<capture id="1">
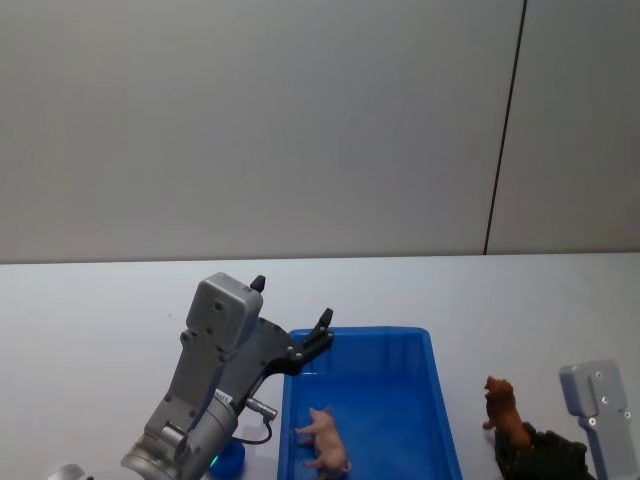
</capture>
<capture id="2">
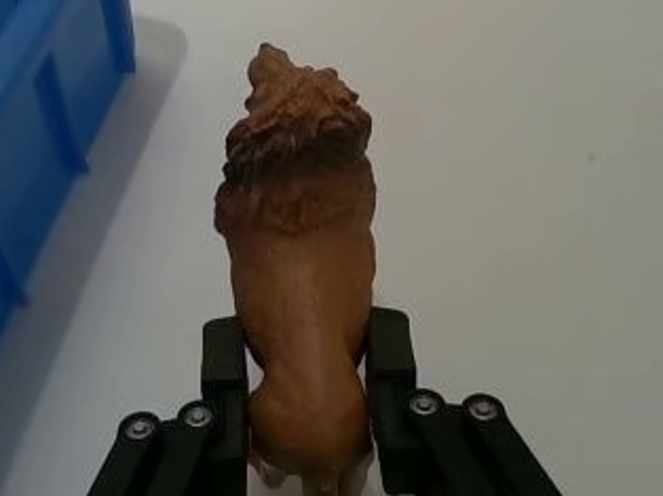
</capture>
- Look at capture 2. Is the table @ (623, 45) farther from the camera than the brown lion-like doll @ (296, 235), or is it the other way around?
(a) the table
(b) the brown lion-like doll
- a
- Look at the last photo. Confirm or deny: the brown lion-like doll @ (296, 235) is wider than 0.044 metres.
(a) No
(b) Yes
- a
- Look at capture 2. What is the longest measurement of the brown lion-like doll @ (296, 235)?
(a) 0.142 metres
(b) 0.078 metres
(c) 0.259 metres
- b
